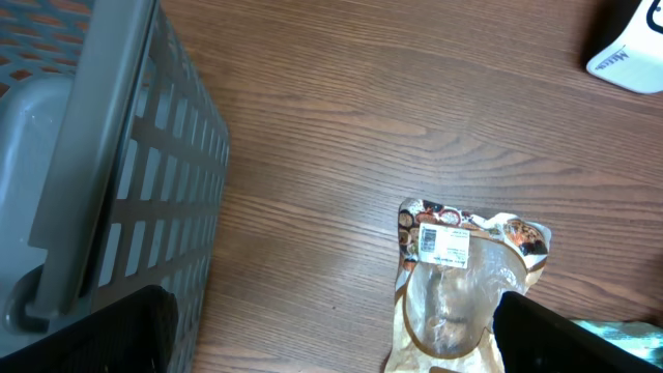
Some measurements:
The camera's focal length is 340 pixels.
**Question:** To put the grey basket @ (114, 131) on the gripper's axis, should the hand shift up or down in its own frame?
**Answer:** up

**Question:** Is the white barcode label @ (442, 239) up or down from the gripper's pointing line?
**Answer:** down

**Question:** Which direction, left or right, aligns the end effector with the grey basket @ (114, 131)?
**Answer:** left

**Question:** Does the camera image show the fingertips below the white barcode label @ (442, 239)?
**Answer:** yes

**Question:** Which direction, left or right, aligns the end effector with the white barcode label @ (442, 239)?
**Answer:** right

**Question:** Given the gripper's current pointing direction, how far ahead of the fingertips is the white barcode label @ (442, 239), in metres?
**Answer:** 0.211 metres

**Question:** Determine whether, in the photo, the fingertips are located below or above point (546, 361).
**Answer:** above

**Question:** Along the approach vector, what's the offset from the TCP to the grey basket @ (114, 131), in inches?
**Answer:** 1.2 inches

